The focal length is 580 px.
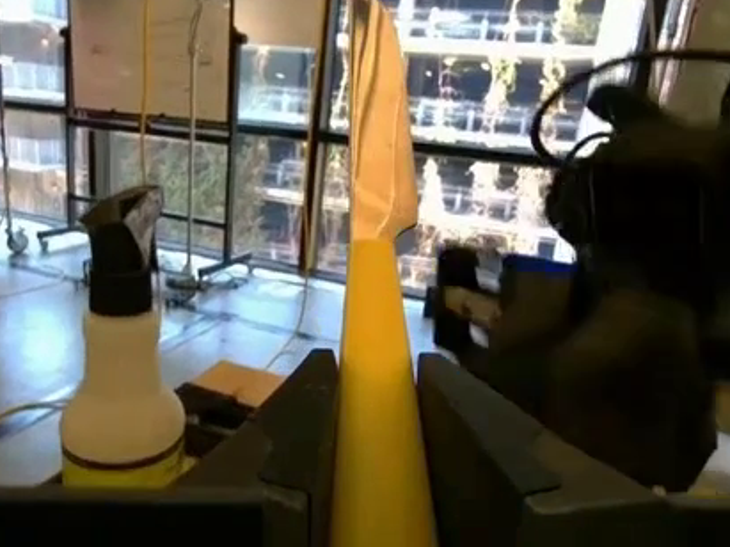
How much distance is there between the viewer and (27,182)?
3.49 m

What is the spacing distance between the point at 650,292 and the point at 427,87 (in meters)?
2.93

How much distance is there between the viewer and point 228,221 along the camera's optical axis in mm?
3345

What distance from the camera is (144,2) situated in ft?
9.79

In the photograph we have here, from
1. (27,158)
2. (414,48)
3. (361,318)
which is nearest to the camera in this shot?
(361,318)

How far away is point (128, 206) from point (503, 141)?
2868 millimetres

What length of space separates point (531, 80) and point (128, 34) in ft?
7.15

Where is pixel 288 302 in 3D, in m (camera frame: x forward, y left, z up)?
(3.273, 0.444, -0.169)

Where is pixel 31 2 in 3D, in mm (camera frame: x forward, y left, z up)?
(3187, 1932, 1568)

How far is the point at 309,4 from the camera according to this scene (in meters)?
2.96

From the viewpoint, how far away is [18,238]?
11.545 ft

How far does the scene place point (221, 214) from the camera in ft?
10.96

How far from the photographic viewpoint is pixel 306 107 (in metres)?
3.13

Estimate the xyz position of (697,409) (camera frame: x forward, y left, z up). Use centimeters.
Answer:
(18.9, -10.5, -4.3)

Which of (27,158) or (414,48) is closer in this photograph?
(414,48)

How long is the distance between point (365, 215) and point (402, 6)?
10.058 ft

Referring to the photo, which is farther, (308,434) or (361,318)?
(361,318)

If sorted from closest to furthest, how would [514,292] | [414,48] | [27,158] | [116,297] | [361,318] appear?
[361,318] < [514,292] < [116,297] < [414,48] < [27,158]

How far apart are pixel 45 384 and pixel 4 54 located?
2262 millimetres

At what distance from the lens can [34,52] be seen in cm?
326.6

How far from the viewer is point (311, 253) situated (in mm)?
3372

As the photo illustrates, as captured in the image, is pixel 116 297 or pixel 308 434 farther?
pixel 116 297

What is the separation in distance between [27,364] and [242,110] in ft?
5.67
